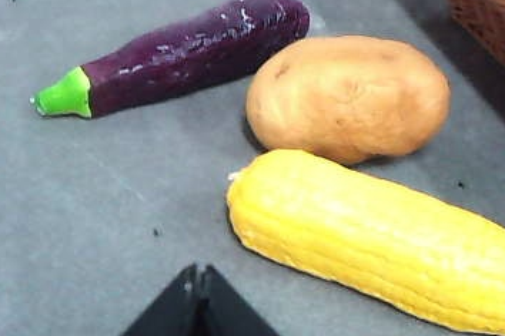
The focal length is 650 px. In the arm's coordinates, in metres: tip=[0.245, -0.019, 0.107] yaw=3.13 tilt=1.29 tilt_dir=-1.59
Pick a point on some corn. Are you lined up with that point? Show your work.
Corn: at (405, 242)
Spot straight below the gripper: below the image
Gap right in the image ≈ 0.075 m
Gap up in the image ≈ 0.076 m
Image right, in the arm's axes = (cos(yaw), sin(yaw)) = (cos(3.13), sin(3.13)) = (-1.000, 0.012)
Image up, in the arm's axes = (-sin(yaw), cos(yaw)) = (-0.012, -1.000)
Move = gap right × image right + gap up × image up = 0.075 × (-1.000, 0.012) + 0.076 × (-0.012, -1.000) = (-0.076, -0.075) m
Target = tip + move = (0.245, -0.019) + (-0.076, -0.075) = (0.169, -0.094) m
Length of the move = √((-0.076)² + (-0.075)²) = 0.107 m
Lined up (within 0.02 m)? 0.107 ≥ 0.02, so no
